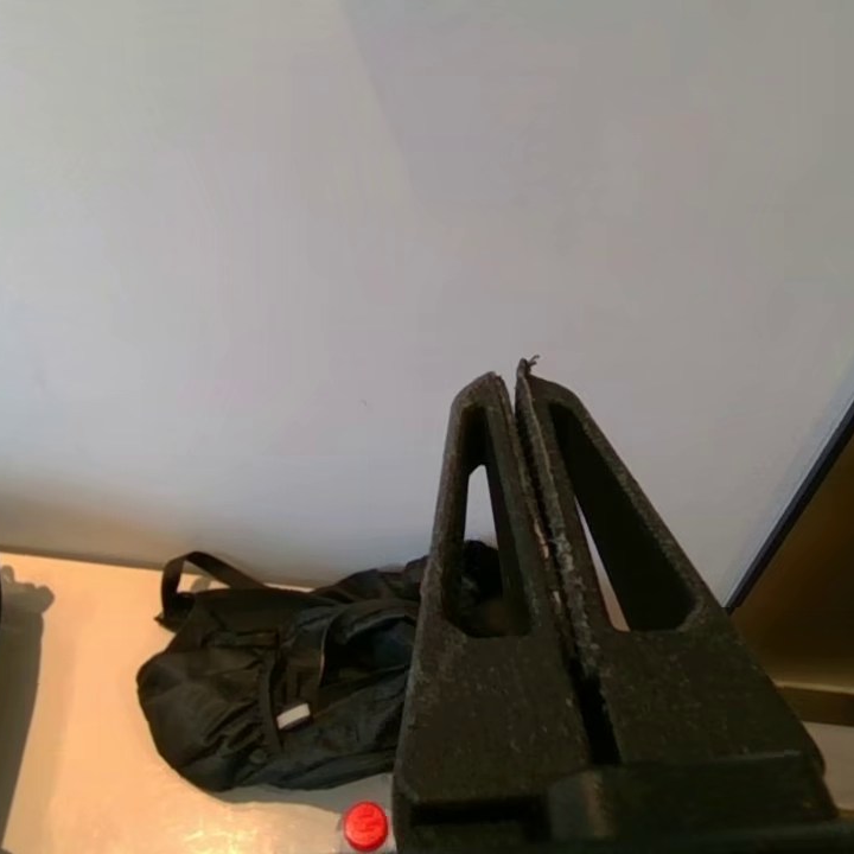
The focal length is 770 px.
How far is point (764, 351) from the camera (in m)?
0.62
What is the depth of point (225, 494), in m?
0.86
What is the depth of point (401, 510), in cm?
84.3
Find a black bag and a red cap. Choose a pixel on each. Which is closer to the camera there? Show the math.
Black bag: pixel (269, 689), depth ~ 78.8 cm
Red cap: pixel (364, 810), depth ~ 58.7 cm
Compare the depths: 58.7 < 78.8
Closer: red cap
